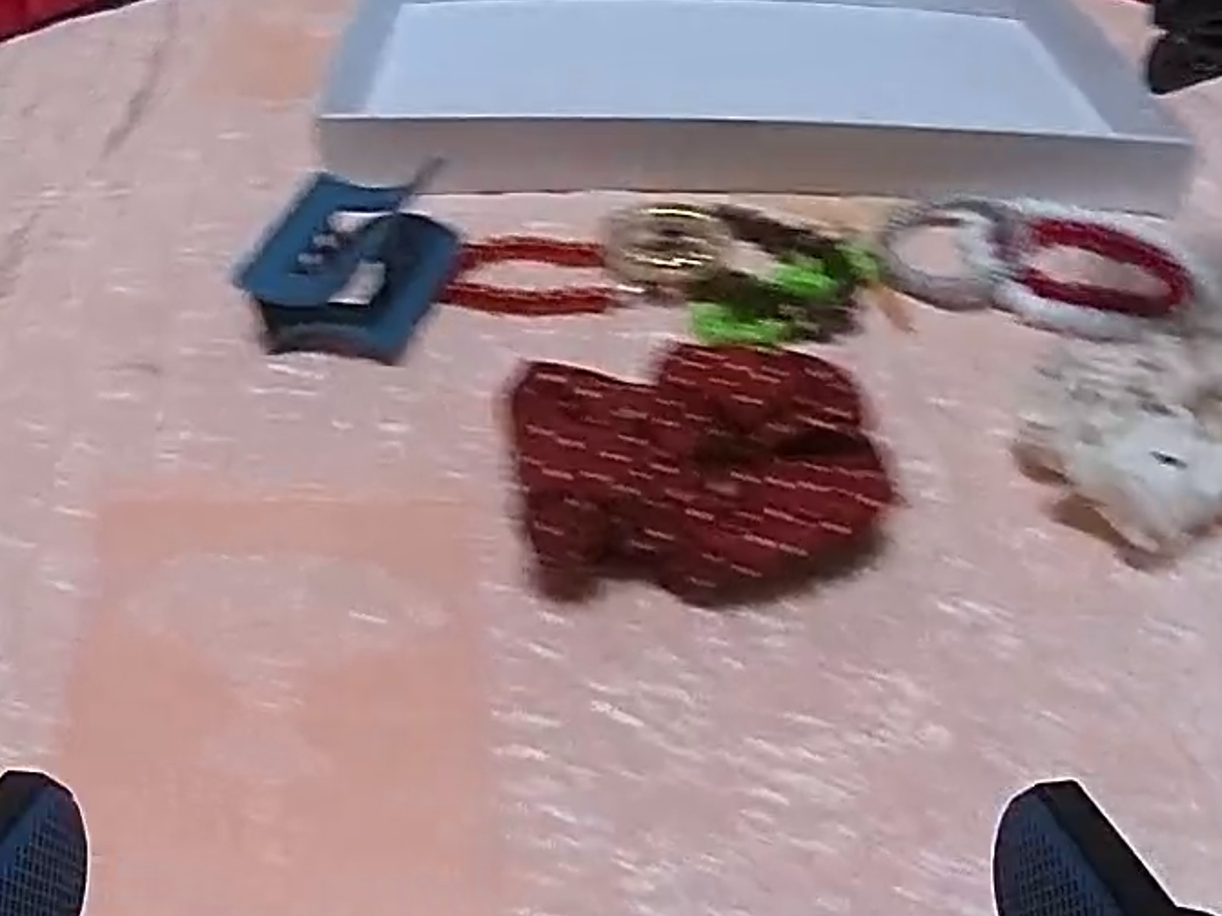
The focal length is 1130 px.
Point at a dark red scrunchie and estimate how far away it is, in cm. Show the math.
Pixel: (700, 458)
Opposite edges: (520, 499), (881, 448)
Apparent size = √((881 − 520)² + (499 − 448)²) = 365 px
True size ≈ 9.0 cm
Distance = focal length × true size / apparent size = 1130 × 9.0 / 365 = 27.9 cm
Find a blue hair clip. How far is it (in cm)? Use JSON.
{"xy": [348, 259], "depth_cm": 32.7}
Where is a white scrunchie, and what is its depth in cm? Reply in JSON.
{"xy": [1171, 428], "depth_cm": 25.4}
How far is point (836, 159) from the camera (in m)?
0.377
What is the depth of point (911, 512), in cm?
28.0
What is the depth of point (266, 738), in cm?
23.7
